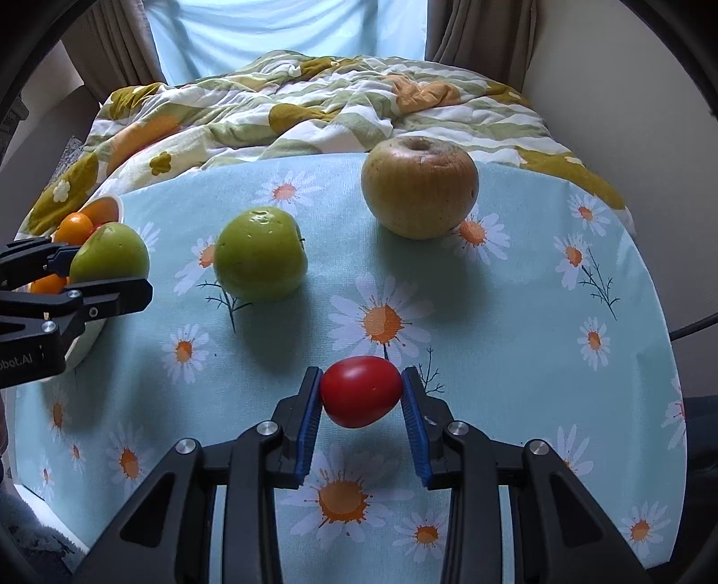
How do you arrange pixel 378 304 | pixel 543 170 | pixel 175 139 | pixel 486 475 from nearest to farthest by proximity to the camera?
pixel 486 475
pixel 378 304
pixel 543 170
pixel 175 139

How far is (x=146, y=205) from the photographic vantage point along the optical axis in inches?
8.25

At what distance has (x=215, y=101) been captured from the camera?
0.565 metres

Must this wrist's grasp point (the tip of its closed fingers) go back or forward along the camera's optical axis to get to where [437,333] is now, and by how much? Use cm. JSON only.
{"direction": "forward", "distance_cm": 2.6}

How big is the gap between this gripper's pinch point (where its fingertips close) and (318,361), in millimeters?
32

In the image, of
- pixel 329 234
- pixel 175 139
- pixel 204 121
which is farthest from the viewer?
pixel 204 121

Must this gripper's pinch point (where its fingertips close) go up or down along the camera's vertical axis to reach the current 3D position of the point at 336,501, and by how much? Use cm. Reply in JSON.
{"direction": "down", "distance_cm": 6.6}

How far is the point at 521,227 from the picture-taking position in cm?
18.6

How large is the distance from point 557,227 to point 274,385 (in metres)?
0.251

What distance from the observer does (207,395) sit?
14.2 cm

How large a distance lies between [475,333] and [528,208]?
0.438ft

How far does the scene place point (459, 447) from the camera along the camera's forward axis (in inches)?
2.69

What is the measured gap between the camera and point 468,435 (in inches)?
2.79

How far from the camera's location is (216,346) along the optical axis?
0.154m

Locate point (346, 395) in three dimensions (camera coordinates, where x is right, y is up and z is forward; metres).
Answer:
(-0.005, -0.034, 0.103)

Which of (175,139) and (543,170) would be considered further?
(175,139)

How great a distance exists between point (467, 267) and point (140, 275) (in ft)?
0.649

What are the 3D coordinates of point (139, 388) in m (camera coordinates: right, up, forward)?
(-0.154, -0.057, 0.141)

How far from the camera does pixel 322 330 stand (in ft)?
0.515

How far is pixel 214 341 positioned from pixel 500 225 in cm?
21.8

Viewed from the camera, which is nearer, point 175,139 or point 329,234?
point 329,234

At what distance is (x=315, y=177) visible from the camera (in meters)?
0.207

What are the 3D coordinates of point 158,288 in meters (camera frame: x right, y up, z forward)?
(-0.155, 0.014, 0.171)

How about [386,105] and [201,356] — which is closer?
[201,356]

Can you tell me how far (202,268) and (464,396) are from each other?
7.59 inches

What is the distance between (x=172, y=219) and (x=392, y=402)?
234mm

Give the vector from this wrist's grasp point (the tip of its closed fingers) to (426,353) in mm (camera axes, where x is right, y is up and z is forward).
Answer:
(36, 11, 22)
